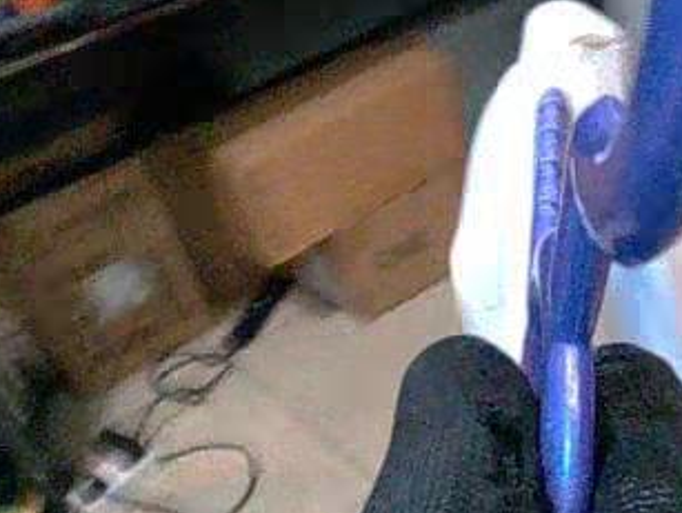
Query: How far off is the point at (660,225) from whoever took this picture? Tell me briefly.
Result: 5.9 cm from the camera.
Query: Straight-line distance, the point at (563,418) to the point at (592,309)? Tell me briefly.
Result: 1.0 cm or so.
Query: How far is the point at (592,309) from me, looking through this camera? Tell me briefly.
Result: Close to 7.6 cm.
